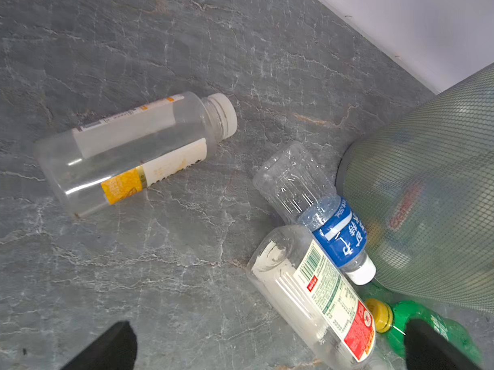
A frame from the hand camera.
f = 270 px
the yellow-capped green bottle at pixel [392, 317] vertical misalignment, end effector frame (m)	down 0.18
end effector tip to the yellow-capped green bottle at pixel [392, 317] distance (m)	0.28
